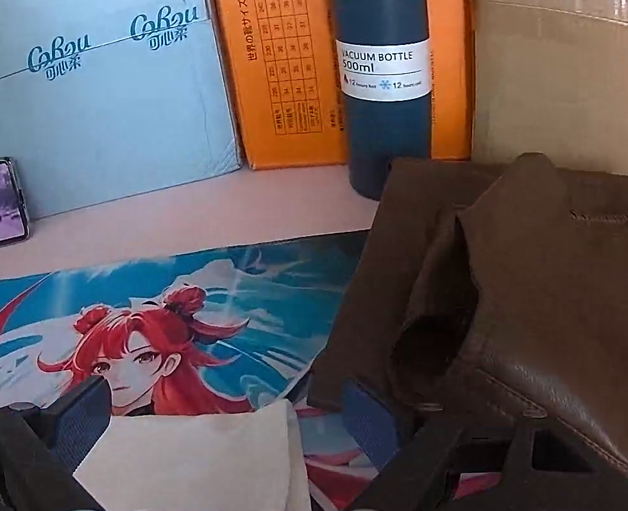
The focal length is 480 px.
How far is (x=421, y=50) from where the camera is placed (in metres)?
0.295

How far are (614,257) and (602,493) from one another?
209 mm

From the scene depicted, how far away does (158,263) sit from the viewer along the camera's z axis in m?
0.312

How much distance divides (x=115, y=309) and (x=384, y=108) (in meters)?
0.222

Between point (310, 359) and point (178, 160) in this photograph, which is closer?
point (310, 359)

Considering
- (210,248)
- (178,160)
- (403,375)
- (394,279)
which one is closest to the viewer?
(403,375)

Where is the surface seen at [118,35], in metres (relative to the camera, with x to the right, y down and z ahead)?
(-0.144, -0.173, 0.321)

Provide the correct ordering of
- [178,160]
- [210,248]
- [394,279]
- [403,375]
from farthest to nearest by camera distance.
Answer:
[178,160]
[210,248]
[394,279]
[403,375]

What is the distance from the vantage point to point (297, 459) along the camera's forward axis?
187 millimetres

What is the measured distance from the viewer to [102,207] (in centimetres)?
39.3

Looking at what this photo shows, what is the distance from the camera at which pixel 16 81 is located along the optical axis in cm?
31.4

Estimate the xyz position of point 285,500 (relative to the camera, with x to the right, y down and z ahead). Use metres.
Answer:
(-0.008, 0.095, 0.169)

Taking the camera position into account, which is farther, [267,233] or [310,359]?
[267,233]

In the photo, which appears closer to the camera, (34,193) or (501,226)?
(501,226)

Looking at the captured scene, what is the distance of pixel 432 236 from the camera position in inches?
9.79

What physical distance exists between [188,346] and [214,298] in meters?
0.040

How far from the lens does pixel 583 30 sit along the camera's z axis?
0.284 meters

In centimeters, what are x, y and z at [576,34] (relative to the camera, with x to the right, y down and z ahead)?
(20.1, -15.9, 28.7)

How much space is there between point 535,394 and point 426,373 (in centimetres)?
4.8

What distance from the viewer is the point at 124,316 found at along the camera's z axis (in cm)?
27.0

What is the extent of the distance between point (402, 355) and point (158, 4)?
0.305m

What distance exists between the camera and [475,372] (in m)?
0.149

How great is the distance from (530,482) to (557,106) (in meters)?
0.340
